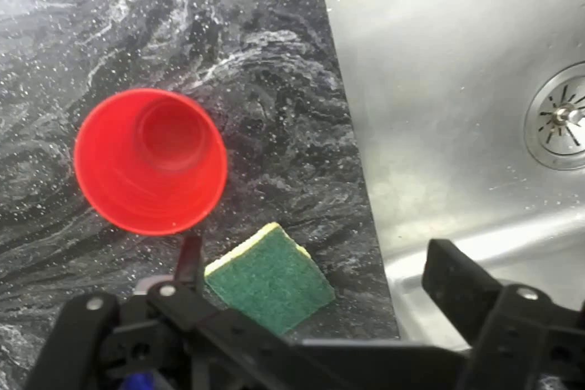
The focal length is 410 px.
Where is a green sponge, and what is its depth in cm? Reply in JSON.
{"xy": [267, 280], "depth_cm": 31.2}
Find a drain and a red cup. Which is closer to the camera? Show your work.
Drain: at (561, 117), depth ≈ 42.5 cm
Red cup: at (149, 148), depth ≈ 29.0 cm
Comparison: 29.0 < 42.5
Closer to the camera: red cup
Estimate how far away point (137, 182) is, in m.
0.272
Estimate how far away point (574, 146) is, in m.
0.437
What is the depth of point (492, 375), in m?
0.075
